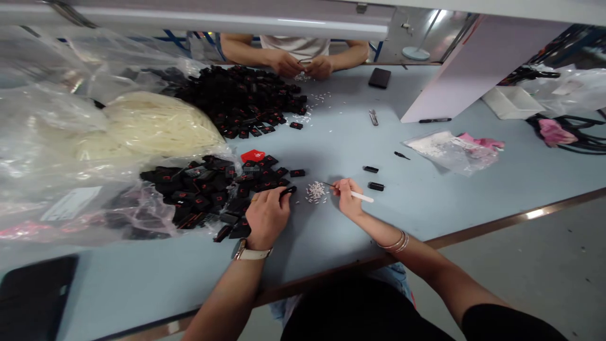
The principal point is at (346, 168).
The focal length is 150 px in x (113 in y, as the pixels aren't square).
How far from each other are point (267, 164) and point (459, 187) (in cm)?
55.3

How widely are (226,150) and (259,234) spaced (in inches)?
10.74

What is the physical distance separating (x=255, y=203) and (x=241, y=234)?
0.332ft

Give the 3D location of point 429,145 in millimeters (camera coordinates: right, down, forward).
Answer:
(279, -101, 502)

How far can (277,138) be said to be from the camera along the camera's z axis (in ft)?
1.470

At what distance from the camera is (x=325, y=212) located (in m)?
0.355

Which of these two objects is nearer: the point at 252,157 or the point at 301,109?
the point at 252,157

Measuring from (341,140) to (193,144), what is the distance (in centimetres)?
36.8

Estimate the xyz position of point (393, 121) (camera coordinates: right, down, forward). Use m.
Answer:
(0.169, -0.226, 0.539)

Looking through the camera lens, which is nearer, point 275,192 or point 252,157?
point 275,192

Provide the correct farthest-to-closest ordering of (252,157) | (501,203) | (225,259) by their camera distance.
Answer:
1. (501,203)
2. (252,157)
3. (225,259)

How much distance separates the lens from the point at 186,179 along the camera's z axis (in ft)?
1.078

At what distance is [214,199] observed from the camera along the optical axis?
1.056 feet

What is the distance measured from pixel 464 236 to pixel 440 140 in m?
0.382

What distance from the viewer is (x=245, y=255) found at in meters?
0.248

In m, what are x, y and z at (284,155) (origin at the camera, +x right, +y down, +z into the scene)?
(-0.175, -0.047, 0.422)

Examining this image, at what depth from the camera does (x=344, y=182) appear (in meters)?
0.310

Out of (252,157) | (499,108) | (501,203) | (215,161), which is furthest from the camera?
(499,108)

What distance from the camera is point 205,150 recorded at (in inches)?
13.22

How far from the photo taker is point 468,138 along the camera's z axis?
1.737 ft

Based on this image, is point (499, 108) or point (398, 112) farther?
point (499, 108)

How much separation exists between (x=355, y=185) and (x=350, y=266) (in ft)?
0.730

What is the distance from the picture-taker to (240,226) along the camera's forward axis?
1.022ft
